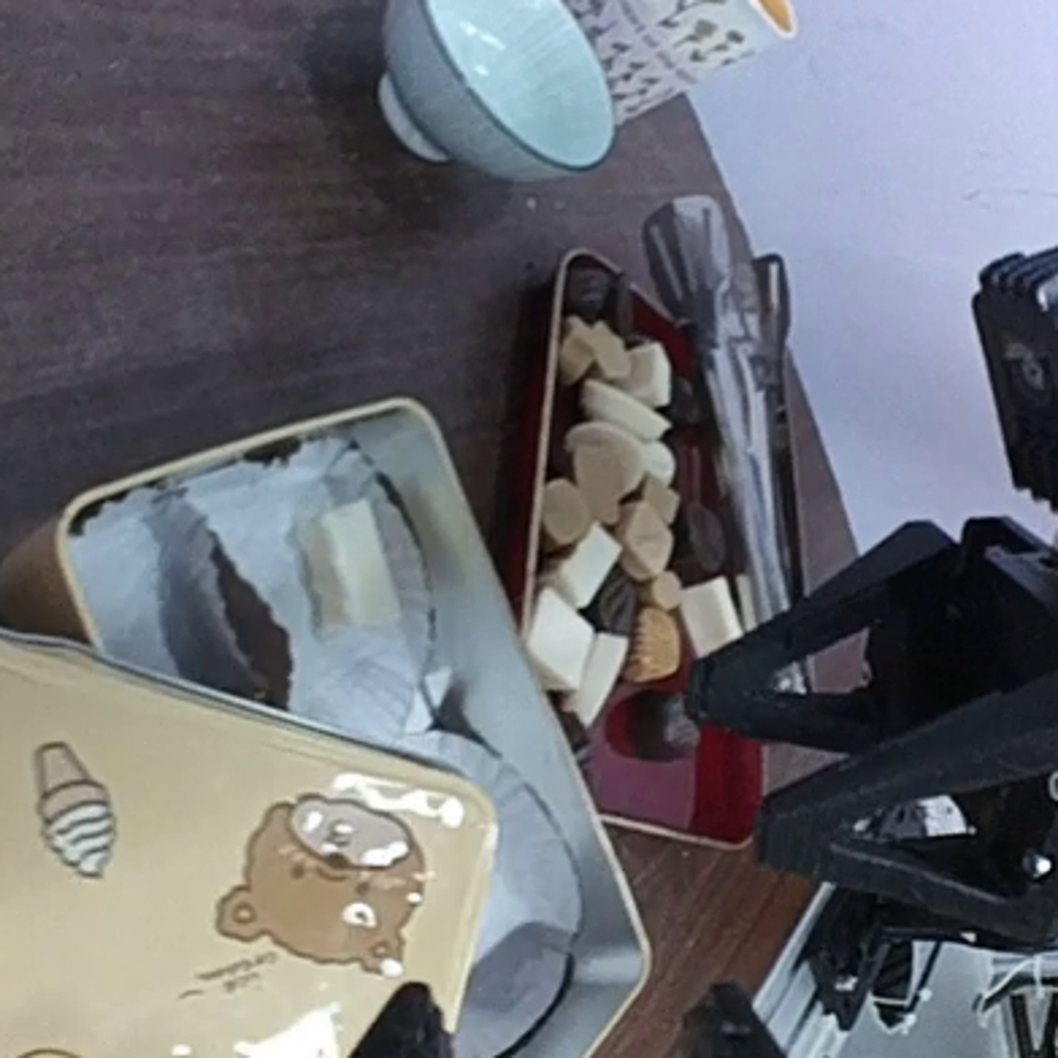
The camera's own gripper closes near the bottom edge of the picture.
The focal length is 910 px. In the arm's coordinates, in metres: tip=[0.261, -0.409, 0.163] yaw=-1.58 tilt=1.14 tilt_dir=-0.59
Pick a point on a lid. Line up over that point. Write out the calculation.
Lid: at (28, 905)
Going straight down, the gripper lands at: (196, 975)
Error right in the picture: about -0.031 m
Error up in the picture: about 0.009 m
Picture right, in the arm's axes = (cos(yaw), sin(yaw)) = (cos(-1.58), sin(-1.58)) = (-0.009, -1.000)
Picture up, in the arm's axes = (-sin(yaw), cos(yaw)) = (1.000, -0.009)
Move = error right * picture right + error up * picture up = -0.031 * (-0.009, -1.000) + 0.009 * (1.000, -0.009) = (0.009, 0.031) m
Target = tip + move = (0.261, -0.409) + (0.009, 0.031) = (0.270, -0.378) m
Distance to move = sqrt(0.009^2 + 0.031^2) = 0.032 m
Lined up before moving (within 0.02 m)? 0.032 >= 0.02, so no
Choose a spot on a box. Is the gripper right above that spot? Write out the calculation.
Box: at (39, 593)
Going straight down, the gripper lands at: (196, 975)
Error right in the picture: about -0.034 m
Error up in the picture: about 0.070 m
Picture right, in the arm's axes = (cos(yaw), sin(yaw)) = (cos(-1.58), sin(-1.58)) = (-0.009, -1.000)
Picture up, in the arm's axes = (-sin(yaw), cos(yaw)) = (1.000, -0.009)
Move = error right * picture right + error up * picture up = -0.034 * (-0.009, -1.000) + 0.070 * (1.000, -0.009) = (0.070, 0.033) m
Target = tip + move = (0.261, -0.409) + (0.070, 0.033) = (0.331, -0.376) m
Distance to move = sqrt(0.070^2 + 0.033^2) = 0.077 m
Lined up (within 0.02 m)? 0.077 >= 0.02, so no
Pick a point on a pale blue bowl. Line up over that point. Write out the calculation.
Pale blue bowl: at (526, 85)
Going straight down, the gripper lands at: (196, 975)
Error right in the picture: about 0.087 m
Error up in the picture: about 0.340 m
Picture right, in the arm's axes = (cos(yaw), sin(yaw)) = (cos(-1.58), sin(-1.58)) = (-0.009, -1.000)
Picture up, in the arm's axes = (-sin(yaw), cos(yaw)) = (1.000, -0.009)
Move = error right * picture right + error up * picture up = 0.087 * (-0.009, -1.000) + 0.340 * (1.000, -0.009) = (0.339, -0.090) m
Target = tip + move = (0.261, -0.409) + (0.339, -0.090) = (0.600, -0.499) m
Distance to move = sqrt(0.339^2 + (-0.090)^2) = 0.351 m
Lined up before moving (within 0.02 m)? 0.351 >= 0.02, so no
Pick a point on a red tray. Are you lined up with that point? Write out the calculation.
Red tray: at (702, 796)
Going straight down, the gripper lands at: (196, 975)
Error right in the picture: about 0.263 m
Error up in the picture: about 0.078 m
Picture right, in the arm's axes = (cos(yaw), sin(yaw)) = (cos(-1.58), sin(-1.58)) = (-0.009, -1.000)
Picture up, in the arm's axes = (-sin(yaw), cos(yaw)) = (1.000, -0.009)
Move = error right * picture right + error up * picture up = 0.263 * (-0.009, -1.000) + 0.078 * (1.000, -0.009) = (0.076, -0.264) m
Target = tip + move = (0.261, -0.409) + (0.076, -0.264) = (0.337, -0.673) m
Distance to move = sqrt(0.076^2 + (-0.264)^2) = 0.275 m
Lined up (within 0.02 m)? 0.275 >= 0.02, so no
